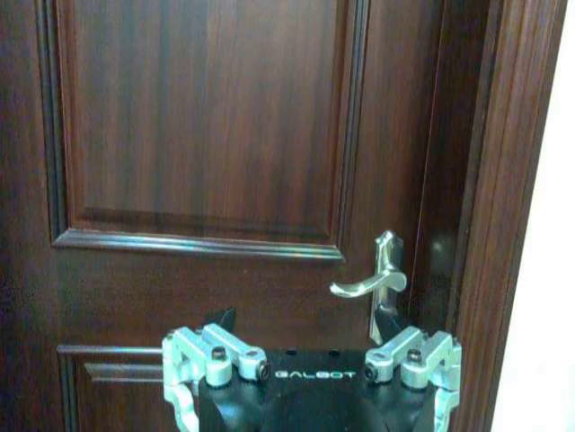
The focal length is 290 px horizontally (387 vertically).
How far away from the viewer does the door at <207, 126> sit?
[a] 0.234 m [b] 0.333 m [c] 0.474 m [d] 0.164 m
c
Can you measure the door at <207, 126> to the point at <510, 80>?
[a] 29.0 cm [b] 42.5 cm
b
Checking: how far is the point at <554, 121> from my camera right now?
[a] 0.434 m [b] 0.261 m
a
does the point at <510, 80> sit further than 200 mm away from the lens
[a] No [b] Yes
b
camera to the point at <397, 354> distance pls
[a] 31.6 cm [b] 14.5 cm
b
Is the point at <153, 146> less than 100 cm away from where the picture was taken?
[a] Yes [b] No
a
